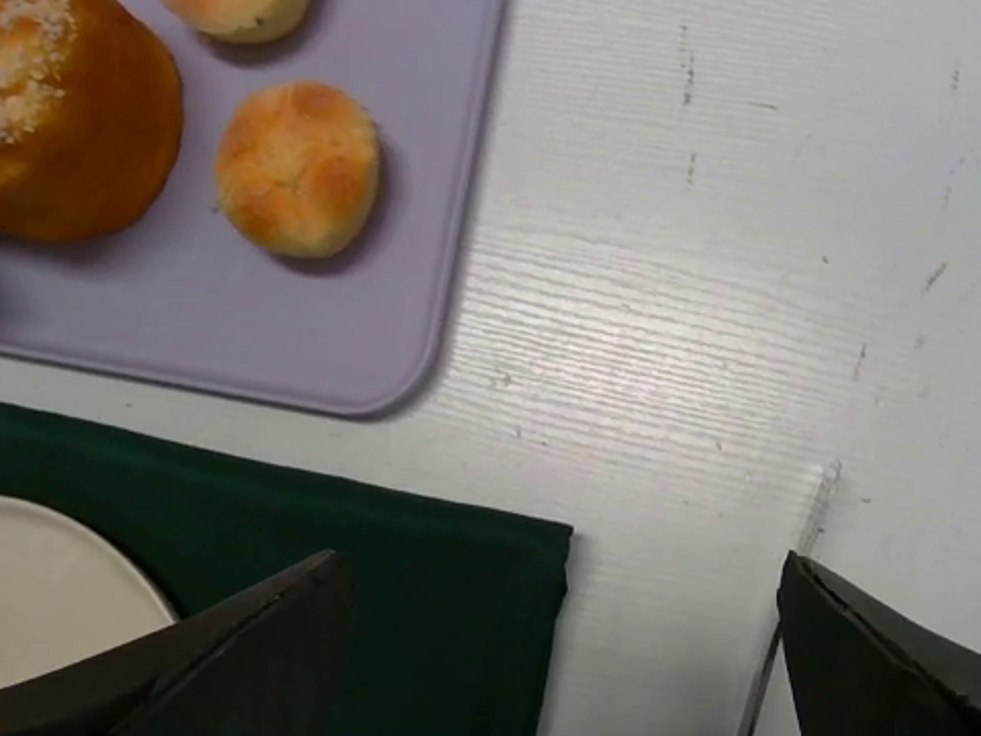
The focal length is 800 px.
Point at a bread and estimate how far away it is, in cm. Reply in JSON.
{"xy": [299, 162], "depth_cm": 30.2}
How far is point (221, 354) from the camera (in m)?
0.343
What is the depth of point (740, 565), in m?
0.323
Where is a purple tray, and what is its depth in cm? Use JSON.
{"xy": [172, 301], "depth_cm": 34.5}
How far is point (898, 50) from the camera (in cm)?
32.0
